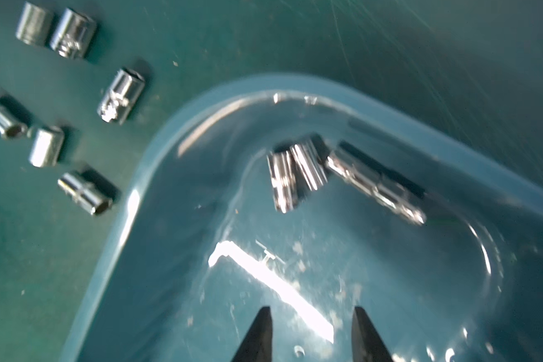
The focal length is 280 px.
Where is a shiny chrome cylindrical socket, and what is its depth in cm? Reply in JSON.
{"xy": [74, 31], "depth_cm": 14.3}
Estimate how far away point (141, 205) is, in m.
0.088
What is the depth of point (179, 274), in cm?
14.1
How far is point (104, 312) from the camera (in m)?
0.099
